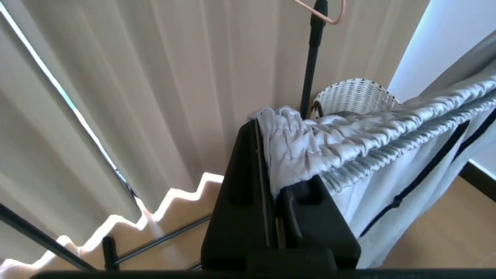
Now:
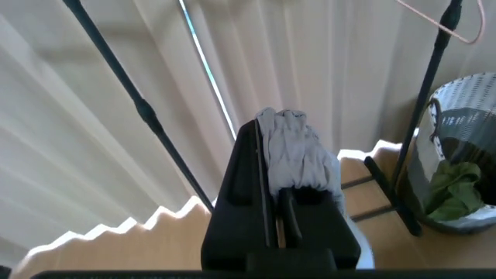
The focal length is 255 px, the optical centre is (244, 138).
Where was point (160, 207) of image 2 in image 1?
[8, 260]
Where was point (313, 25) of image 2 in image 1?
[185, 16]
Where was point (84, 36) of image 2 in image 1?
out of view
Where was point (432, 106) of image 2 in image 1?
[316, 110]
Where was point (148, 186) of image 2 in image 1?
out of view
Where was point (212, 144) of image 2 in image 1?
[75, 166]
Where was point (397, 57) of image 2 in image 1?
[282, 60]
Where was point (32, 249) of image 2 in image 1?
out of view
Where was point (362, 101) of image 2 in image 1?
[253, 107]
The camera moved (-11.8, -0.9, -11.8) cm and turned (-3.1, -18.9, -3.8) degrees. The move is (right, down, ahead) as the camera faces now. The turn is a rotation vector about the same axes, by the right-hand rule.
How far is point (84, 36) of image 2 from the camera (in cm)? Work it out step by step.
In image 1: out of view, so can't triangulate
Depth by eye: about 65.3 cm
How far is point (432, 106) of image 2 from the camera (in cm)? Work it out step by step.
In image 1: (316, 110)
Lens distortion: small
Without the rotation = (316, 110) rotated by (3.1, 18.9, 3.8) degrees = (424, 99)
Shift in x = 424 - 432 = -8 px, too small to triangulate
Depth by eye: about 79.3 cm
